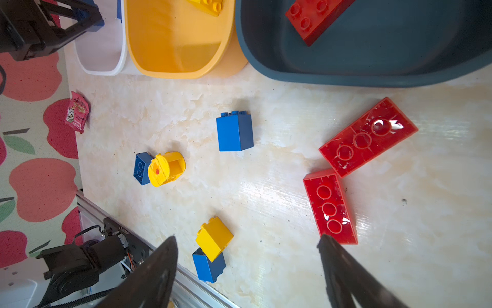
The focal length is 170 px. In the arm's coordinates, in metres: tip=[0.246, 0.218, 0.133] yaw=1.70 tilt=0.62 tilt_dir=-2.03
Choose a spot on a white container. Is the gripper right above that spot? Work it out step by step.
White container: pixel (101, 49)
Spot straight below the gripper: (300, 180)
Offset right in the picture ≈ -0.357 m
Offset up in the picture ≈ 0.187 m
Picture right, in the arm's axes = (cos(yaw), sin(yaw)) = (cos(1.70), sin(1.70)) = (-0.129, 0.992)
Picture up, in the arm's axes = (-sin(yaw), cos(yaw)) = (-0.992, -0.129)
Move = offset right · picture right + offset up · picture up = -0.357 · (-0.129, 0.992) + 0.187 · (-0.992, -0.129) = (-0.139, -0.378) m
Goal = tip + move = (0.246, 0.218) + (-0.139, -0.378) = (0.107, -0.160) m
Distance to move = √((-0.139)² + (-0.378)²) = 0.403 m
Lined up (within 0.02 m)? 0.403 ≥ 0.02, so no
